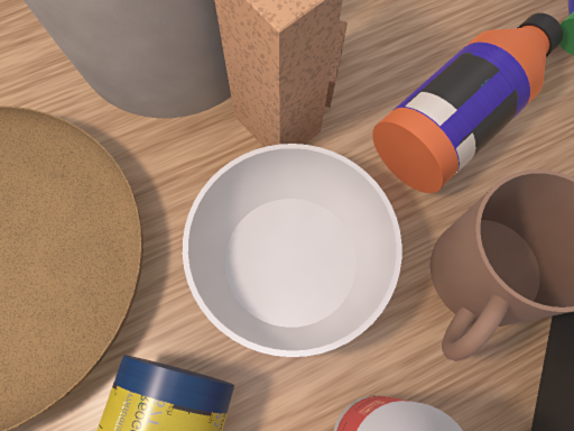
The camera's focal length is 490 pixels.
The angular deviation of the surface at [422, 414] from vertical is 29 degrees.
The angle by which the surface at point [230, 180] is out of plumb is 10 degrees.
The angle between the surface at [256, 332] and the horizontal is 63 degrees.
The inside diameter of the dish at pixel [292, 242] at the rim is 0.122 m.
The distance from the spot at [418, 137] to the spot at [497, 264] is 0.106 m.
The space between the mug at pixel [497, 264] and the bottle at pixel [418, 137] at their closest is 0.022 m.
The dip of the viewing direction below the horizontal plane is 72 degrees.
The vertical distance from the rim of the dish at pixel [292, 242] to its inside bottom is 0.045 m.
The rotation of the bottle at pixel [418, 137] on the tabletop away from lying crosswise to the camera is 43 degrees.
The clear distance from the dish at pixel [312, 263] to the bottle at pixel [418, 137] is 0.034 m.
